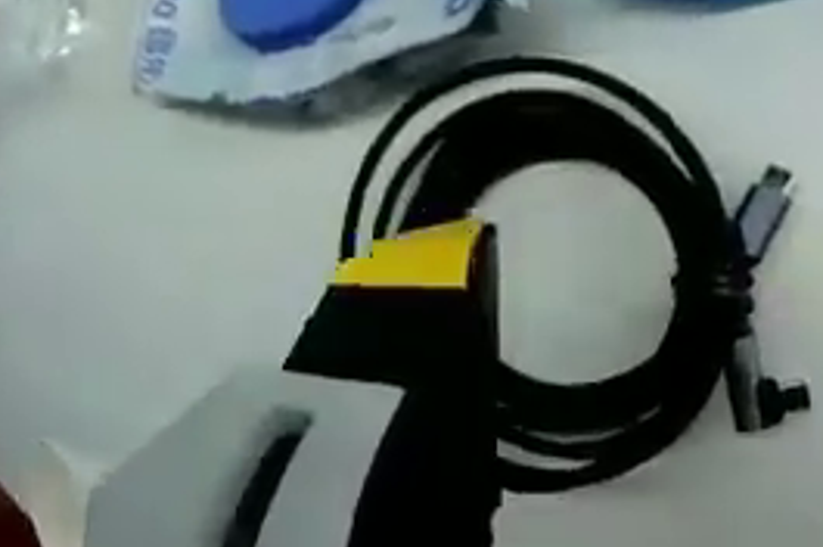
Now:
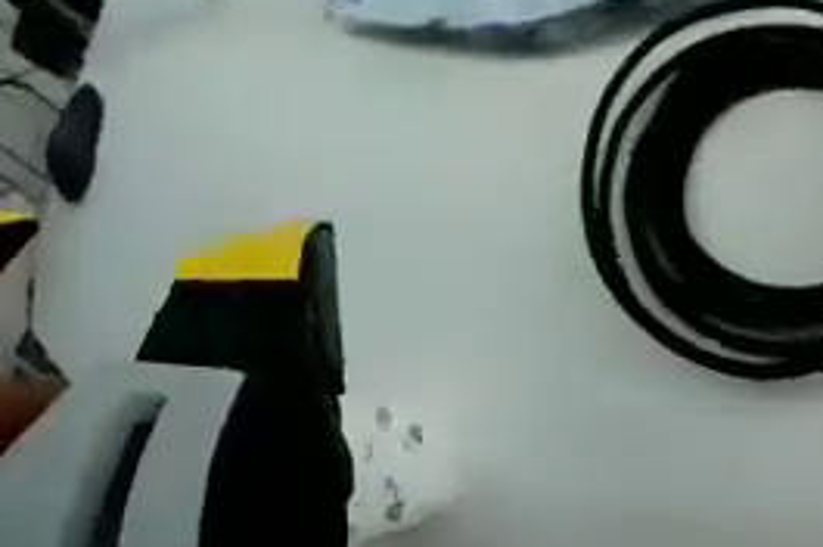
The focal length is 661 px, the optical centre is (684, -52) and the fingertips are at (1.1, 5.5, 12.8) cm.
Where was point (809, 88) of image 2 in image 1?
[571, 160]
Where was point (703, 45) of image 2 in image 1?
[459, 115]
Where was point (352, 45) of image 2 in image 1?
[165, 118]
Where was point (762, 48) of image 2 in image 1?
[517, 117]
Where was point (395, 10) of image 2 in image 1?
[190, 83]
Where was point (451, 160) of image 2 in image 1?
[247, 242]
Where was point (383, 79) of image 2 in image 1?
[188, 155]
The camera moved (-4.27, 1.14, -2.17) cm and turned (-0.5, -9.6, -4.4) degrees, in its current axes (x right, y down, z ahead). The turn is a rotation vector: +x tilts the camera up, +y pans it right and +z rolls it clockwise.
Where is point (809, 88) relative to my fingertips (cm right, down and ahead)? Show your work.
In image 1: (571, 160)
Lens distortion: small
Without the rotation = (571, 160) rotated by (0.5, 9.6, 4.4) degrees = (668, 145)
Parallax in x = 668 − 809 = -141 px
Pixels from centre = 668 − 684 = -16 px
Depth = (focal length × move right − pixels from centre × move ahead) ÷ parallax = (661 × (-4.27) − (-16) × (-2.17)) ÷ (-141) = (-2822.47 − 34.72) ÷ (-141) = -2857.19 ÷ (-141) = 20.3 cm
Right of the camera = (x − centre x) × depth ÷ focal length = (809 − 684) × 20.3 ÷ 661 = 3.8 cm
Down from the camera = (y − centre y) × depth ÷ focal length = (88 − (-52)) × 20.3 ÷ 661 = 4.3 cm
From the fingertips = (right, down, depth) − fingertips = (3.8, 4.3, 20.3) − (1.1, 5.5, 12.8) = (2.7, -1.2, 7.5) cm
Is that point where the fingertips would close? no
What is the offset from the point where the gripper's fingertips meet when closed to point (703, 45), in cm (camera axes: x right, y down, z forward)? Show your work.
In image 1: (459, 115)
Lens distortion: too large to triangulate
Estimated depth ≈ 20.8 cm
Right of the camera = (x − centre x) × depth ÷ focal length = (703 − 684) × 20.8 ÷ 661 = 0.6 cm
Down from the camera = (y − centre y) × depth ÷ focal length = (45 − (-52)) × 20.8 ÷ 661 = 3.1 cm
From the fingertips = (right, down, depth) − fingertips = (0.6, 3.1, 20.8) − (1.1, 5.5, 12.8) = (-0.5, -2.4, 8.0) cm
Is that point where the fingertips would close? no
